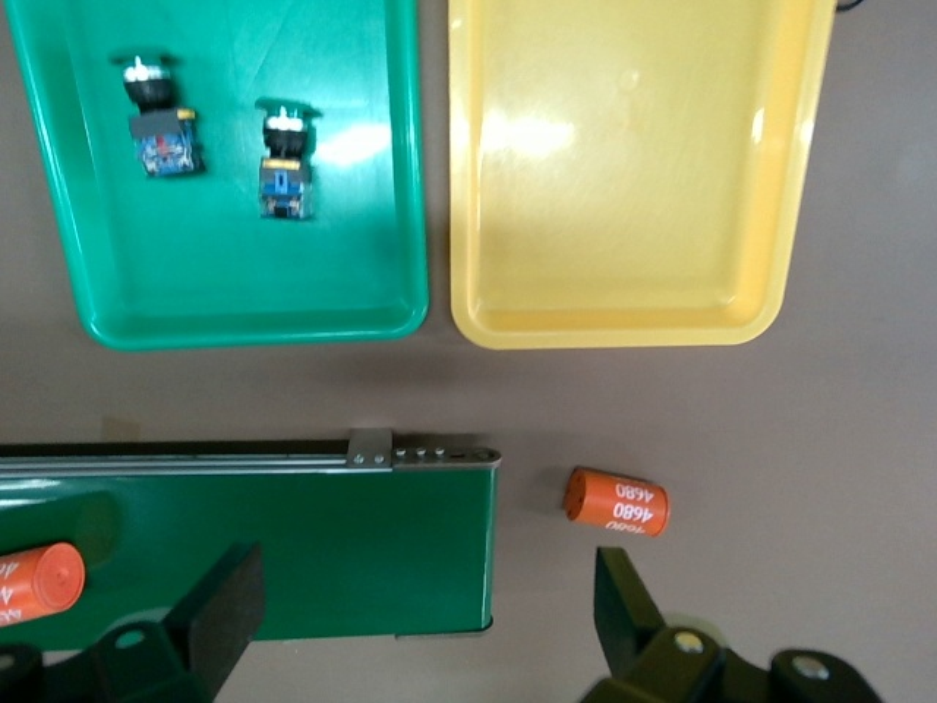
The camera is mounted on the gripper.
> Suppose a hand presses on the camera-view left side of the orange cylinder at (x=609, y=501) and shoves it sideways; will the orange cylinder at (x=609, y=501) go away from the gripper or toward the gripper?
Away from the gripper
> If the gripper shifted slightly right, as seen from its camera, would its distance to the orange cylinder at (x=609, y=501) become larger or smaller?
Smaller
